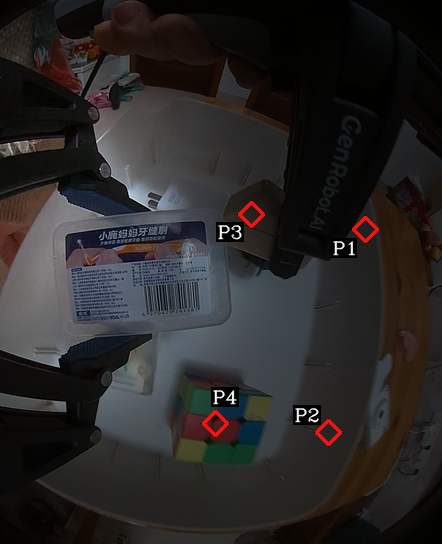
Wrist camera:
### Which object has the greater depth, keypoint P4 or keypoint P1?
Keypoint P1

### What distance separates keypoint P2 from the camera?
0.103 m

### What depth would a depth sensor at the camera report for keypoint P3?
0.106 m

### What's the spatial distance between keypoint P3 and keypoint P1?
0.133 m

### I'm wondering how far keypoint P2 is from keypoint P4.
0.094 m

